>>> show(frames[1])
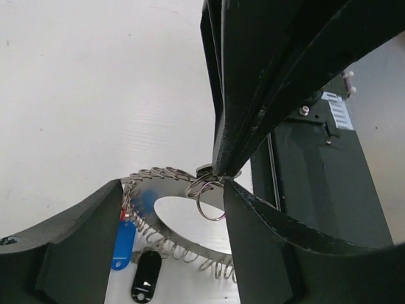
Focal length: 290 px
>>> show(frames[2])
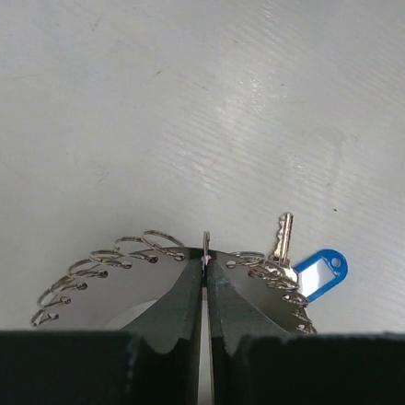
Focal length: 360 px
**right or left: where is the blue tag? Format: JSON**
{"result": "right"}

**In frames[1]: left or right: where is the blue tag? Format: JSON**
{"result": "left"}

